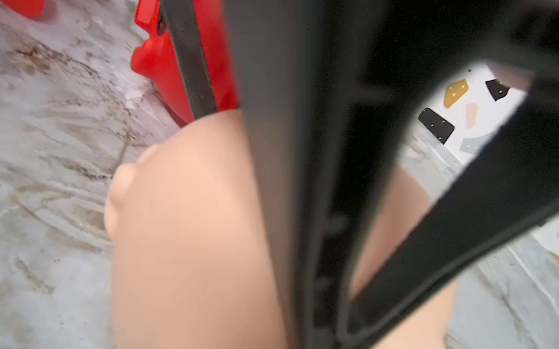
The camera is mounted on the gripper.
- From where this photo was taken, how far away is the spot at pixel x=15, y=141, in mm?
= 152
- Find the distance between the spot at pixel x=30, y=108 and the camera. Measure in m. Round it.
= 0.17
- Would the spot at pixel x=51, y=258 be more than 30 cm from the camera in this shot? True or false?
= false
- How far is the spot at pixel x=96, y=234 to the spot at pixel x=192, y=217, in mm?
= 93
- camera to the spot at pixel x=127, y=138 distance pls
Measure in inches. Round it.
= 7
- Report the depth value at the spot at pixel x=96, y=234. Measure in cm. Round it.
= 14
